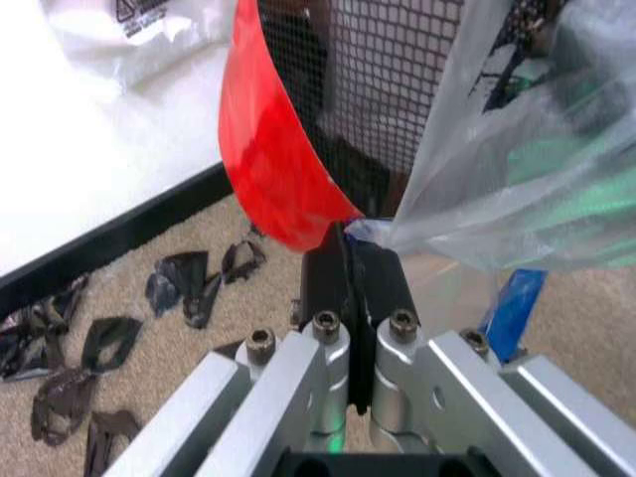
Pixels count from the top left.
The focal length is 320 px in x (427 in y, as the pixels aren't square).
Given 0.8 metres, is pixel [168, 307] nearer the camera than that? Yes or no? Yes
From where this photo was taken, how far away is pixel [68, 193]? 38 centimetres
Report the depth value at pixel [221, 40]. 39 centimetres
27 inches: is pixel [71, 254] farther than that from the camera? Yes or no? No
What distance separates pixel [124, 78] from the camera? 34 centimetres
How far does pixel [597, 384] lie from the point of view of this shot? 40 centimetres
